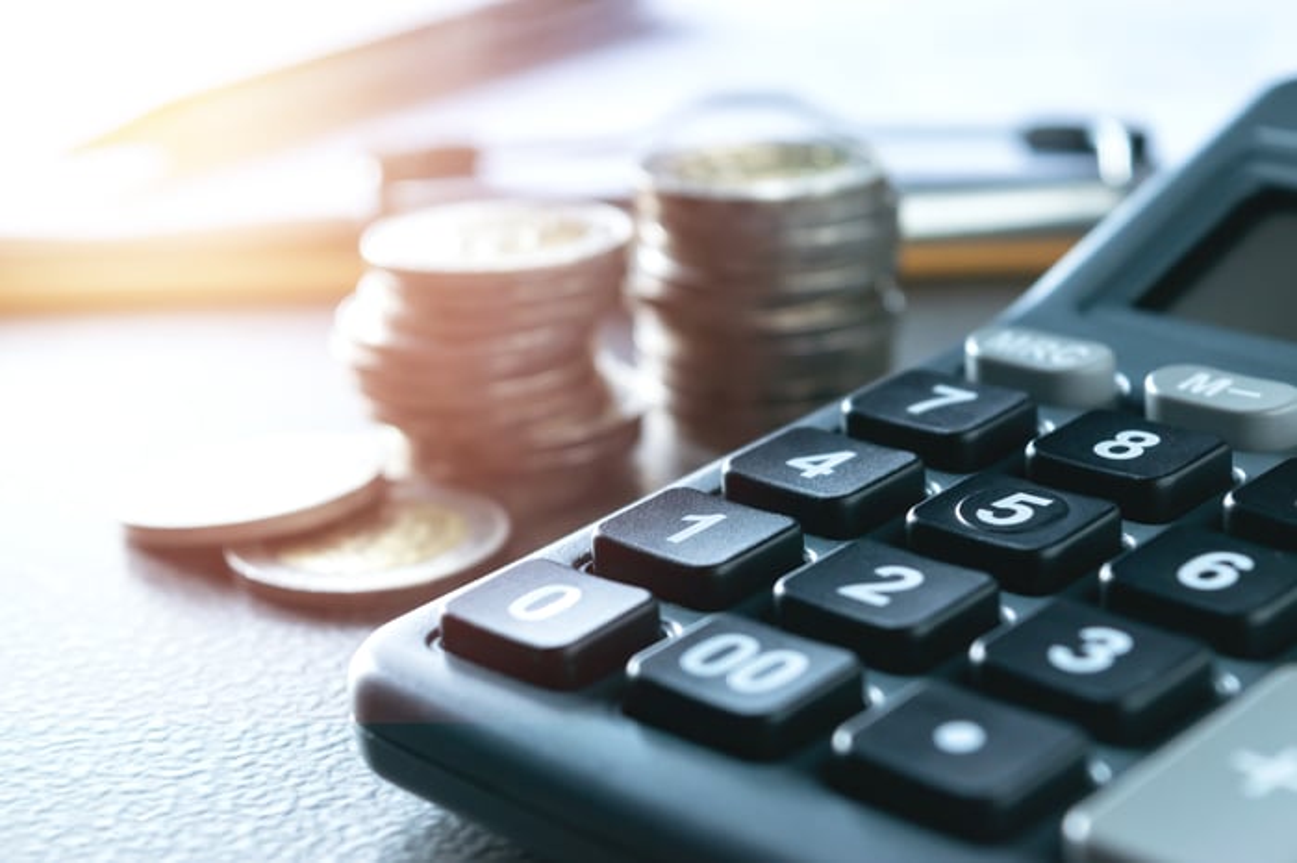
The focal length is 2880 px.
far object the coin lying flat at (384,547) vs the calculator button at (960,762) - The coin lying flat.
the blurred coin stack at (762,278) width (real) - 2.7 cm.
the number key 5 at (1016,532) longest dimension - 1.6 cm.
the calculator button at (960,762) length estimate - 1.7 cm.
3D distance between the calculator button at (960,762) and the number key 5 at (1016,532) - 3.3 cm.
the blurred coin stack at (762,278) range from camera - 28.6 cm.
